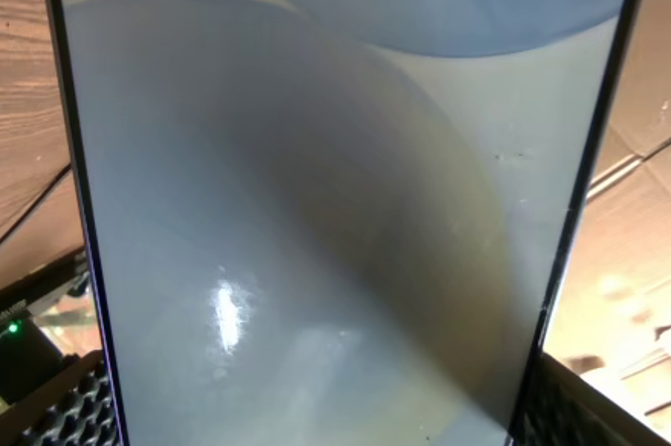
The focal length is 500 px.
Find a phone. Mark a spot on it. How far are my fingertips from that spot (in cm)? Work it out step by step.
Where the fingertips would meet: pixel (299, 379), depth ~ 9.5 cm
Phone: pixel (338, 83), depth ~ 6.7 cm
Forward = object depth - fingertip depth = 6.7 - 9.5 = -2.8 cm
Right of the fingertips ~ 0.6 cm
Down from the fingertips ~ -5.0 cm
Distance = sqrt(forward**2 + right**2 + down**2) = sqrt((-2.8)**2 + 0.6**2 + (-5.0)**2) = 5.8 cm
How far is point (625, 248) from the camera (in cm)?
82.3
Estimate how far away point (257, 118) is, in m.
0.069
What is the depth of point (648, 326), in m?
0.850
